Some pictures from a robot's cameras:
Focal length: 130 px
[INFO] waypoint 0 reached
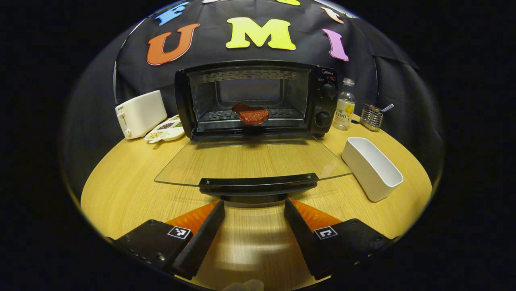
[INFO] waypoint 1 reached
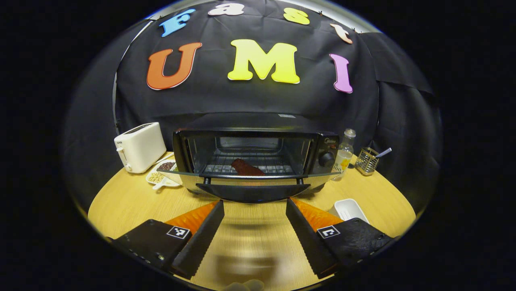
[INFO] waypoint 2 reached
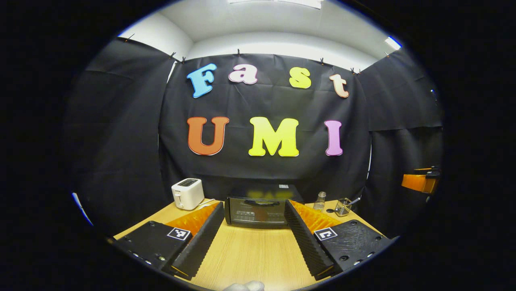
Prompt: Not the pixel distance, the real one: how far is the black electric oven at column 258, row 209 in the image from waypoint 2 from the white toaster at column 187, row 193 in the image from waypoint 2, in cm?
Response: About 37.9cm, straight-line.

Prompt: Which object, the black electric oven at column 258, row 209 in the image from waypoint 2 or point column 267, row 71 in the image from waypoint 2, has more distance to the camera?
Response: It would be point column 267, row 71 in the image from waypoint 2.

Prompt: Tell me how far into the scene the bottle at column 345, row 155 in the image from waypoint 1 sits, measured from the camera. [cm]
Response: It's 31.9cm away.

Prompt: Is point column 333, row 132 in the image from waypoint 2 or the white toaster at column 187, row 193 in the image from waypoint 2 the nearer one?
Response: The white toaster at column 187, row 193 in the image from waypoint 2, it seems.

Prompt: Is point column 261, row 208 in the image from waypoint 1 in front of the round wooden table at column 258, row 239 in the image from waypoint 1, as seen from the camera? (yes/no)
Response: No

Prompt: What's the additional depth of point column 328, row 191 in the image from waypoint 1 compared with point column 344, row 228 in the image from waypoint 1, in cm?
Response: It's 25.4cm deeper.

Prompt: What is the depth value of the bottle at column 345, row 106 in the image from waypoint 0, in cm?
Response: Its depth is about 29.7cm.

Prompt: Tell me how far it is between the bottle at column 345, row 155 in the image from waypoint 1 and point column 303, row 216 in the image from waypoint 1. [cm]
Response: Estimated: 31.3cm.

